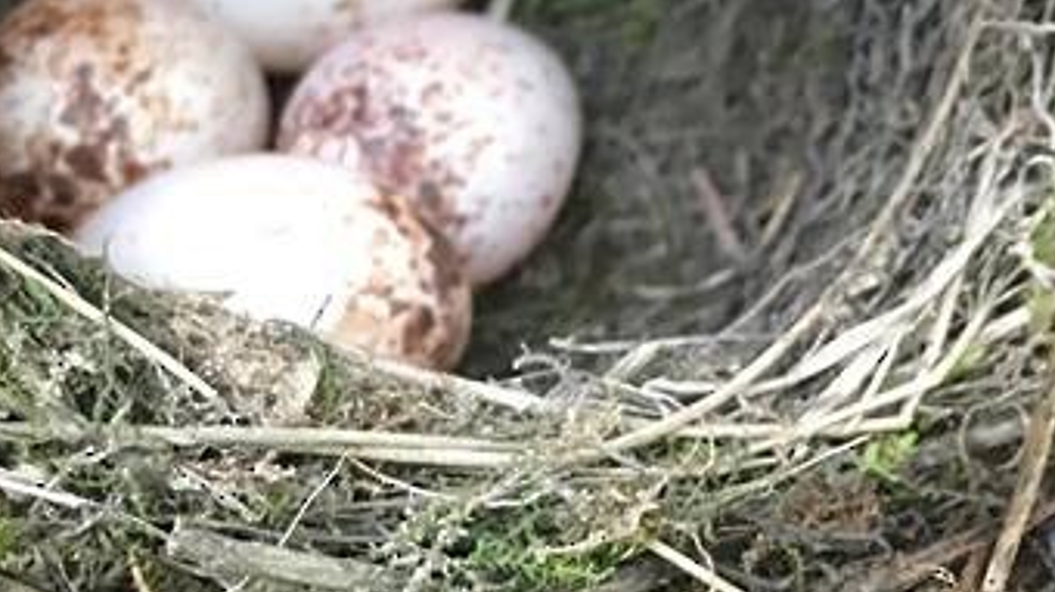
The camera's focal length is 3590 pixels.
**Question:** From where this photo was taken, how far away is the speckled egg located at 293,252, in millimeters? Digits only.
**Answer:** 177

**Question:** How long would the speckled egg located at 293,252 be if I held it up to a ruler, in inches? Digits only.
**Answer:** 0.7

